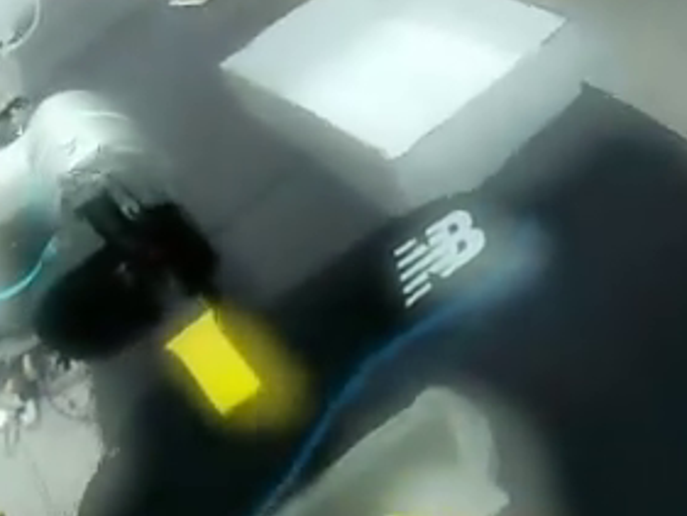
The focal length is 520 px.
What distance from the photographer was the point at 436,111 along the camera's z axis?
1.514 feet

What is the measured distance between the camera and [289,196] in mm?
614

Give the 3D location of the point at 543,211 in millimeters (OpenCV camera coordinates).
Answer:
(198, -50, 478)

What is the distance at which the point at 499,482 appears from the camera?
350mm

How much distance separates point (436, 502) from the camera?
0.293 meters

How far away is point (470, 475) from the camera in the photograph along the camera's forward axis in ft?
0.958

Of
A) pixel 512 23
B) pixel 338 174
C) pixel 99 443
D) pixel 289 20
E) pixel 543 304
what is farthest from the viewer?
pixel 99 443

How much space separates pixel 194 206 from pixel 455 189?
13.88 inches

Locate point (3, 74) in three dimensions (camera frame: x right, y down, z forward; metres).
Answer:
(-2.589, -1.615, 3.344)

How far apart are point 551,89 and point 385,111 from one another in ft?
0.654

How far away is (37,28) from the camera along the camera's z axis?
2333 millimetres

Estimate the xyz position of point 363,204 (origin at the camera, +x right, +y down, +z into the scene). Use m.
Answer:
(0.022, -0.058, 0.564)

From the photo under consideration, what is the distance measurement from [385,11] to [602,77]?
143.6 centimetres

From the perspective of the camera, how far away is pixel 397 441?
1.031 ft

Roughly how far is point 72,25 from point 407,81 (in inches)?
77.50

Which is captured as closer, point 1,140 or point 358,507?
point 358,507

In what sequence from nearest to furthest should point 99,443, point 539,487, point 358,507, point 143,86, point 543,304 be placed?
1. point 358,507
2. point 539,487
3. point 543,304
4. point 143,86
5. point 99,443

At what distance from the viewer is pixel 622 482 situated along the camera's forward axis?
0.317 m

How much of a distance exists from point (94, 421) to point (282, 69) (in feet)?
4.557

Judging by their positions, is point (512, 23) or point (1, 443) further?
point (1, 443)

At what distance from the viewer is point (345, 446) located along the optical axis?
40.6cm

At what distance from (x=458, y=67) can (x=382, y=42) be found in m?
0.118

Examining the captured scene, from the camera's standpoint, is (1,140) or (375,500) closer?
(375,500)
